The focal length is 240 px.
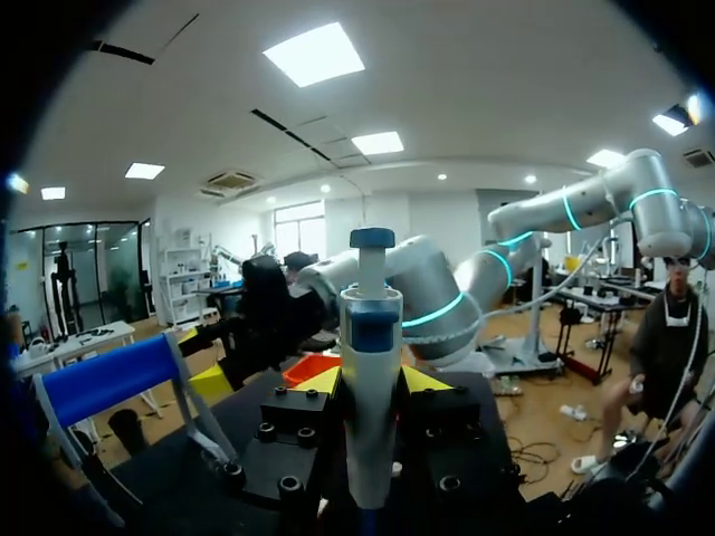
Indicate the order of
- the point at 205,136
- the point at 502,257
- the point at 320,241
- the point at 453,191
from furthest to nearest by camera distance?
the point at 320,241 → the point at 453,191 → the point at 205,136 → the point at 502,257

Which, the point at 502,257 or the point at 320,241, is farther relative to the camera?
the point at 320,241

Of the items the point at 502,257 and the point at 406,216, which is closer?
the point at 502,257

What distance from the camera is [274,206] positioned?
567.3cm

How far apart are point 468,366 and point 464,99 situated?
250.0cm

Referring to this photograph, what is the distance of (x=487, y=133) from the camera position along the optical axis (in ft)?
7.69

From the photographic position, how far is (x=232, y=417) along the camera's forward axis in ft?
1.45

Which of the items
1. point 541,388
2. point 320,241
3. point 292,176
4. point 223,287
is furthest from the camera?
point 320,241

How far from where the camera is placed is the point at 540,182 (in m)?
3.66

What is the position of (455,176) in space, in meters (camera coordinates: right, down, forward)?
(1.648, -1.959, 4.025)

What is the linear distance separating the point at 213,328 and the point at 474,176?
475.4 centimetres

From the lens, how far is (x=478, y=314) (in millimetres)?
299

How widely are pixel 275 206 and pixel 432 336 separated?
20.630ft

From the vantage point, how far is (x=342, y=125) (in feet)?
7.63

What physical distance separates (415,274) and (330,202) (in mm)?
5789

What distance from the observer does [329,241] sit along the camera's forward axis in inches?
227.75

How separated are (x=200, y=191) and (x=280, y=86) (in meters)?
3.27

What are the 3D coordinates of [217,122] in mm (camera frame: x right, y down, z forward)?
(-1568, -1628, 1668)

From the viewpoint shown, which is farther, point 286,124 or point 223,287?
point 223,287

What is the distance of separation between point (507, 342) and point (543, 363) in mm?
562

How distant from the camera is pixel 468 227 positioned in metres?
4.93

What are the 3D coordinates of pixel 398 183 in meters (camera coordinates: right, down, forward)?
(0.601, -1.965, 4.567)

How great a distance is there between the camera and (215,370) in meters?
0.17
